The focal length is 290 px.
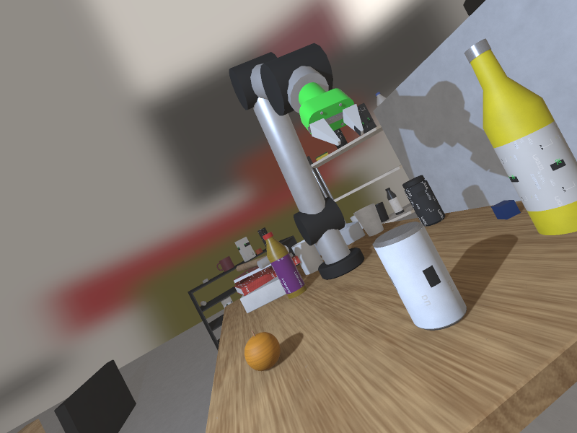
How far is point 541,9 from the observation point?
703mm

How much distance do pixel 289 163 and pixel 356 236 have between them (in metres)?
0.529

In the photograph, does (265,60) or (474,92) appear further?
(474,92)

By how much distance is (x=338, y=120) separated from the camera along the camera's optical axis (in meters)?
0.479

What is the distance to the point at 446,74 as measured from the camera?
1.003 meters

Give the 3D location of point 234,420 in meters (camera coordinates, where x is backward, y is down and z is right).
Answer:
(-0.373, 0.267, -0.070)

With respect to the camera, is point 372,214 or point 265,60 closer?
point 265,60

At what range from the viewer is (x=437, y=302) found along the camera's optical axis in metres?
0.332

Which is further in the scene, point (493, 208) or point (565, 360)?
point (493, 208)

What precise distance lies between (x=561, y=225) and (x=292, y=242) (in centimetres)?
195.5

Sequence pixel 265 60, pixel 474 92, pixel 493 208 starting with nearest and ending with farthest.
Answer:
pixel 493 208
pixel 265 60
pixel 474 92

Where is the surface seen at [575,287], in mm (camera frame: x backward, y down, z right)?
(-295, 74, 297)

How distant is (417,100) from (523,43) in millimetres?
410

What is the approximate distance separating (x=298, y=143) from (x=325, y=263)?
1.143ft

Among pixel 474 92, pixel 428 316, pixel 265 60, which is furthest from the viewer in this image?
pixel 474 92

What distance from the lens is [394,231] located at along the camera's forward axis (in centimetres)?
37.5

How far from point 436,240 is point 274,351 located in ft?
1.455

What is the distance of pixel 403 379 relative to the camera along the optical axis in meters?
0.292

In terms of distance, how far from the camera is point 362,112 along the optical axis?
5.649 ft

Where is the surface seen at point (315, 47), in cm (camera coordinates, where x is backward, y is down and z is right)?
(-54.6, -32.3, 5.2)

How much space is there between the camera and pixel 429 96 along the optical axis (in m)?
1.105

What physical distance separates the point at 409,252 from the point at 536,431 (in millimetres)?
911

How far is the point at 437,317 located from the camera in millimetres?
335
